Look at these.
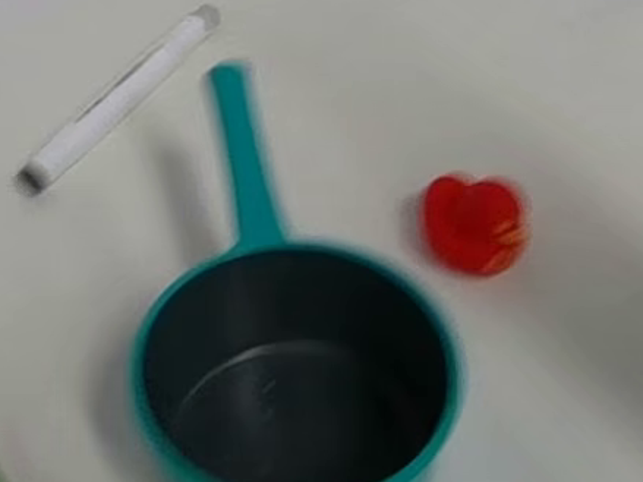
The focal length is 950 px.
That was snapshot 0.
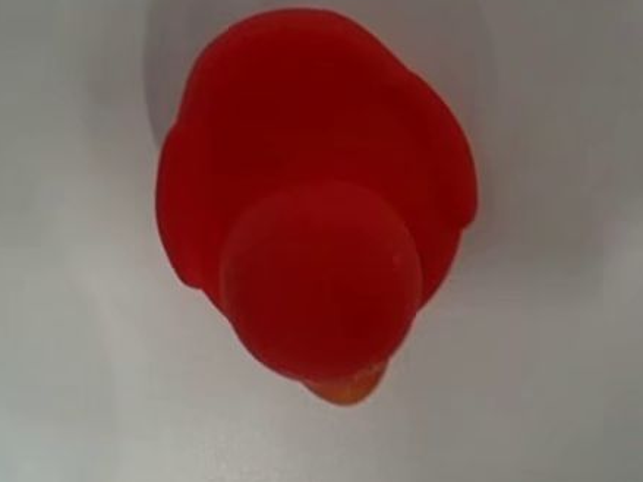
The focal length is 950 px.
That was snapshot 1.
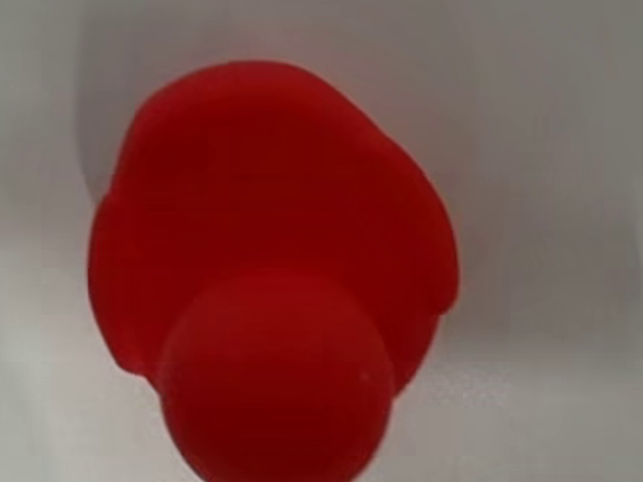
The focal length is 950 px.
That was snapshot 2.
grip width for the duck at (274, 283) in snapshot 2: 4.4 centimetres
